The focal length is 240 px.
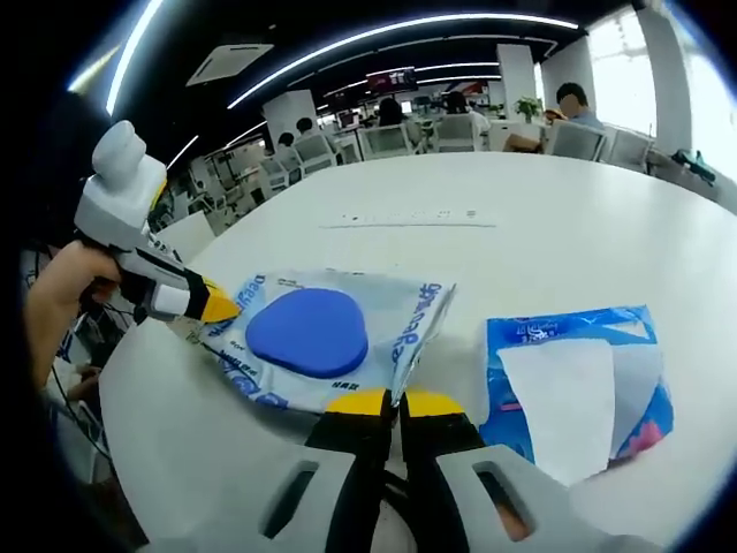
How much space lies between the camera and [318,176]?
36.02 inches

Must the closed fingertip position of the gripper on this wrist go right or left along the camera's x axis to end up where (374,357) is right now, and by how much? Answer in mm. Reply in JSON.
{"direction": "left", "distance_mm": 21}

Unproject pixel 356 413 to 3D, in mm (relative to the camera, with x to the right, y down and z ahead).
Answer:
(-13, 53, 87)

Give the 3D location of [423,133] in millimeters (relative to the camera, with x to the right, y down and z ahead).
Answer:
(440, -1956, 2792)

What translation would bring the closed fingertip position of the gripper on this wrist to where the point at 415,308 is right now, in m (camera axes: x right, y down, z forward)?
(0.006, -0.037, 0.037)

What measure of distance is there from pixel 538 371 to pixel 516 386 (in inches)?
0.48

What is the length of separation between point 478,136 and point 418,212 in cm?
279.5

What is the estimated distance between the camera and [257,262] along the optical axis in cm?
38.5

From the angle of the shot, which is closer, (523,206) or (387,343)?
(387,343)

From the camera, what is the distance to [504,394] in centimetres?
9.2

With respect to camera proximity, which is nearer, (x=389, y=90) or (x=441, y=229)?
(x=441, y=229)

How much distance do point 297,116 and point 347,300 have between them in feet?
19.342

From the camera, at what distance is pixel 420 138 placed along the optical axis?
272.8 centimetres

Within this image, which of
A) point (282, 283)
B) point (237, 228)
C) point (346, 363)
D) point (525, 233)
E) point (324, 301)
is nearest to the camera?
point (346, 363)

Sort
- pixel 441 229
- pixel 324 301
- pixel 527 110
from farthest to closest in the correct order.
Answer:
pixel 527 110, pixel 441 229, pixel 324 301

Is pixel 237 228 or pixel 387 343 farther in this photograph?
pixel 237 228

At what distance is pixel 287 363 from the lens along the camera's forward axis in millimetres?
156

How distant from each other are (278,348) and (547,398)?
0.175 meters

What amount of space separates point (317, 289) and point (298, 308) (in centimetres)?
2.3

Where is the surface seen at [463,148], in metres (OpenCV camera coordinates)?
(0.882, -1.592, 2.528)

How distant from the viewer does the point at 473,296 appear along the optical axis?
0.225m

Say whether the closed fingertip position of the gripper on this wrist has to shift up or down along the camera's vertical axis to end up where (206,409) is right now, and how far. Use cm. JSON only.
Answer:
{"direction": "down", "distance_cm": 7.4}

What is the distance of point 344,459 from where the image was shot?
0.058m

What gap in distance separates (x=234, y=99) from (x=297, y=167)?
280.4 cm

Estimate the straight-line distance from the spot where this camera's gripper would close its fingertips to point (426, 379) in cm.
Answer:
4.9

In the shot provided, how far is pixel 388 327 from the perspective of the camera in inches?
6.42

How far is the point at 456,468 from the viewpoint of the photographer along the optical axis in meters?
0.052
